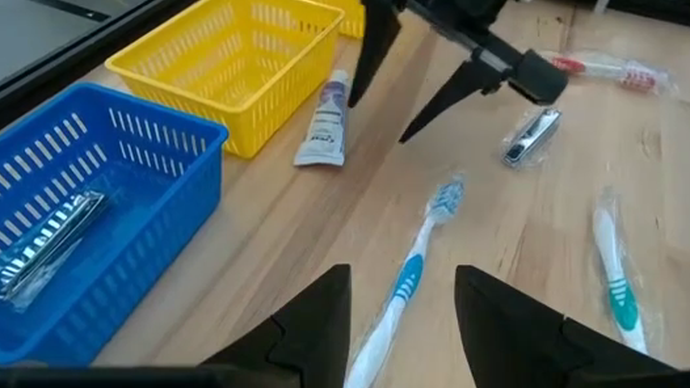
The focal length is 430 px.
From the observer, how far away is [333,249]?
0.267 meters

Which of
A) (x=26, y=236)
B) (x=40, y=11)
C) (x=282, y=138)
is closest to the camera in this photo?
(x=26, y=236)

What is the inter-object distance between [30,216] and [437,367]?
0.255 metres

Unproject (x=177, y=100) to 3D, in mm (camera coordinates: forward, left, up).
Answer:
(296, 113, 63)

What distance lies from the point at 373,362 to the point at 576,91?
321 mm

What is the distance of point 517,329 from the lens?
6.8 cm

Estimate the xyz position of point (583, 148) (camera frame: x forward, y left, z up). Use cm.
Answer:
(33.4, -19.3, 3.7)

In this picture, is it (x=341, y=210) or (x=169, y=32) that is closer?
(x=341, y=210)

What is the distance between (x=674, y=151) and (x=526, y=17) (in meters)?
0.225

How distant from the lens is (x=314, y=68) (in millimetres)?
350

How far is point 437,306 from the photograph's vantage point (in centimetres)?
24.2

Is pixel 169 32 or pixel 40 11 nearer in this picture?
pixel 169 32

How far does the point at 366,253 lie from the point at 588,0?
1.472 feet

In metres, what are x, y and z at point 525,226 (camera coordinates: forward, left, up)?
(0.282, -0.123, -0.022)

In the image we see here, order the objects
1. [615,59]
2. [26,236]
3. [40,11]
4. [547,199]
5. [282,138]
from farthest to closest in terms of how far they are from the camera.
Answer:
1. [40,11]
2. [615,59]
3. [282,138]
4. [547,199]
5. [26,236]

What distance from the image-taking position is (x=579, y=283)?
0.253 metres

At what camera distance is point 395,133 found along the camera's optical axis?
34.1 cm

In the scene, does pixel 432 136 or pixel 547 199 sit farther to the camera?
pixel 432 136

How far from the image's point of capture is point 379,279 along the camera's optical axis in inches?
9.97

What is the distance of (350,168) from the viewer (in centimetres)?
31.4

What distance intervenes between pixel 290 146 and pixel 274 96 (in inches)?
1.61

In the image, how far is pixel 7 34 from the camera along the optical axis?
200.8 centimetres

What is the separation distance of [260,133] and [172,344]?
0.154 m
